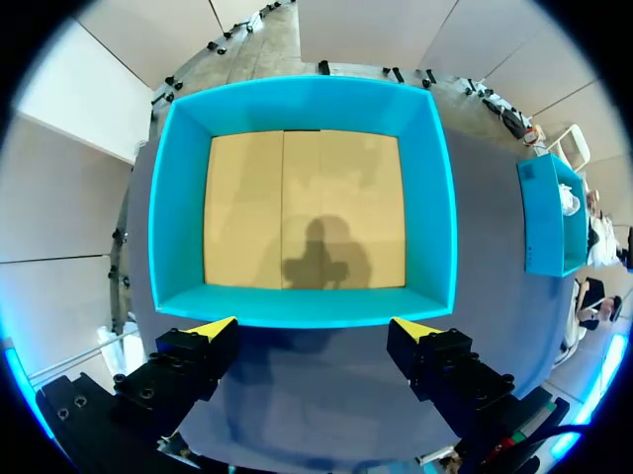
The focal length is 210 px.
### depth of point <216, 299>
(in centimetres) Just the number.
25.6

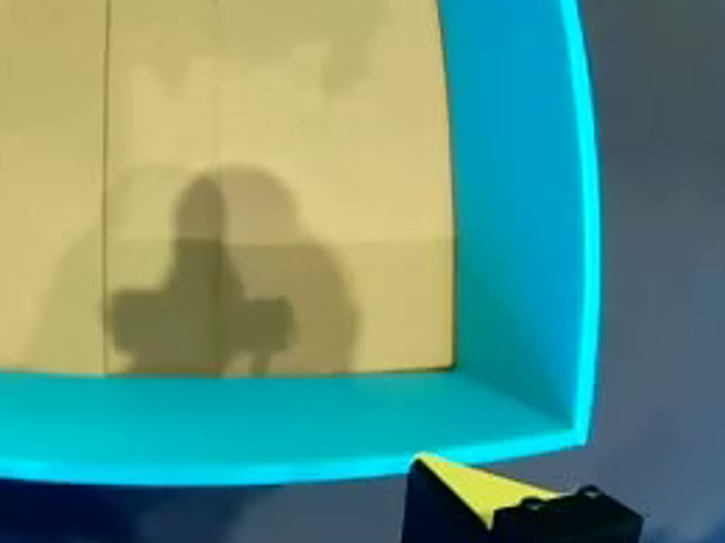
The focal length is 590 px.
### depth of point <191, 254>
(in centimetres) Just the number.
32.5

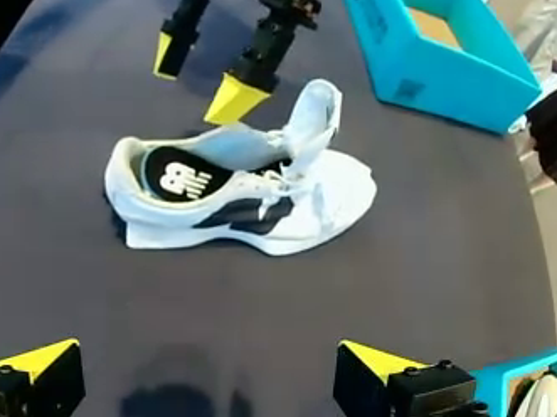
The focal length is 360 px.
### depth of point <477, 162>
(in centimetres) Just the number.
54.2

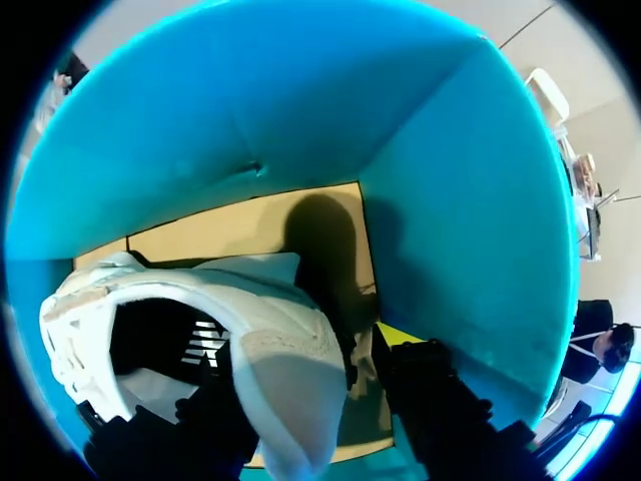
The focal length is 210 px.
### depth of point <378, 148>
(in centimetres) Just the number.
10.0

